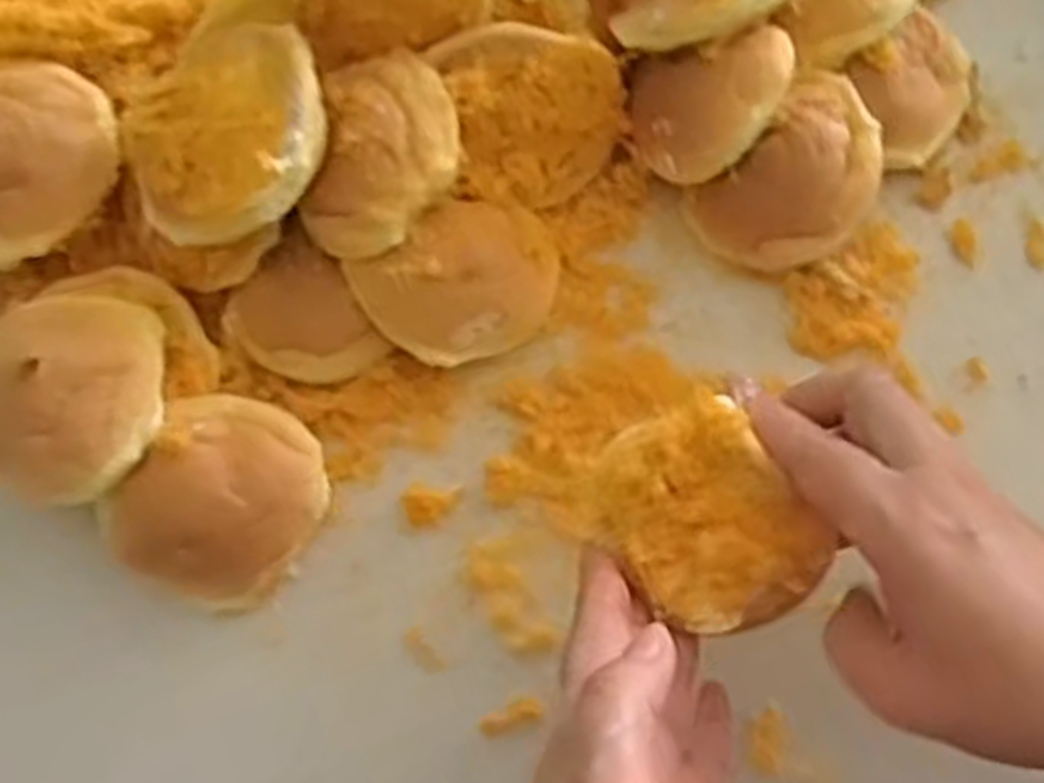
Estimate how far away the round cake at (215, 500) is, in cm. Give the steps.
Edge pixels: (289, 412), (161, 585)
True size ≈ 8.1 cm
Size in the image = √((289 - 161)² + (585 - 412)²) = 215 px
Focal length ≈ 1270 px
Depth = focal length · true size / size in the image = 1270 · 8.1 / 215 = 47.8 cm
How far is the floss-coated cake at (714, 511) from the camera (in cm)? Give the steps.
Edge pixels: (633, 425), (774, 621)
True size ≈ 7.7 cm
Size in the image = √((774 - 633)² + (621 - 425)²) = 241 px
Depth = focal length · true size / size in the image = 1270 · 7.7 / 241 = 40.6 cm
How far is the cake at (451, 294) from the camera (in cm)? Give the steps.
Edge pixels: (380, 333), (548, 231)
True size ≈ 7.7 cm
Size in the image = √((548 - 380)² + (333 - 231)²) = 197 px
Depth = focal length · true size / size in the image = 1270 · 7.7 / 197 = 49.6 cm
